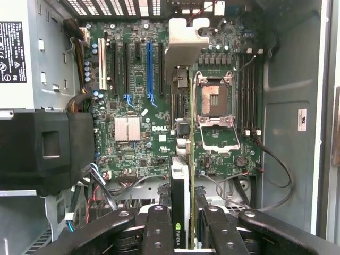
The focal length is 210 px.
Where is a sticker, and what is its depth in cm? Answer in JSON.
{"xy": [10, 53], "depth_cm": 22.2}
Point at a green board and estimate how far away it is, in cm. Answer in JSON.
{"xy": [133, 153], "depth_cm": 38.2}
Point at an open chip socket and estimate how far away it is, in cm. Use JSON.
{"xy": [215, 101], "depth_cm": 38.1}
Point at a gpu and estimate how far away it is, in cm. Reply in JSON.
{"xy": [179, 191], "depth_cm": 12.7}
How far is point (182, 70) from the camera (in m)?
0.141
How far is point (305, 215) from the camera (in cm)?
27.0
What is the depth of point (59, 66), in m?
0.294
